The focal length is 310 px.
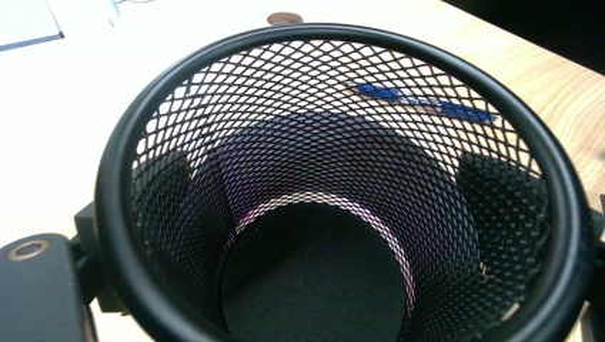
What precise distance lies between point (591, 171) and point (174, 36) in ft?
1.449

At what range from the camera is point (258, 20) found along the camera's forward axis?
1.312ft

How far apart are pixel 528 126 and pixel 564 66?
1.373 ft

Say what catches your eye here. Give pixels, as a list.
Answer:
- mesh (421,103)
- cup (336,43)

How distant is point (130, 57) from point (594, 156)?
464mm

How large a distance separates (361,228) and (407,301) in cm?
3.5

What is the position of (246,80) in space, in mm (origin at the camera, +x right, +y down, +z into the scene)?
(-16, -26, 87)

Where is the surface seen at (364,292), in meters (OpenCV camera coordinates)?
(0.024, 0.047, 0.120)

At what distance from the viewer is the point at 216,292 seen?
11.6 cm

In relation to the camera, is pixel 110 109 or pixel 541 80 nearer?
pixel 110 109

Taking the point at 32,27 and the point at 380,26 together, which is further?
the point at 32,27

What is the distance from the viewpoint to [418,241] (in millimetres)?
108

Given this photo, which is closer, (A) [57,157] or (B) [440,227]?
(B) [440,227]

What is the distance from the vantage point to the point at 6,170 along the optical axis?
23.1cm

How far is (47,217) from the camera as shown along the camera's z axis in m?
0.209

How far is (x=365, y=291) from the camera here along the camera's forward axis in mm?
120

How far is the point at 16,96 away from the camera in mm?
285

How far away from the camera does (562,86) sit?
1.113 feet
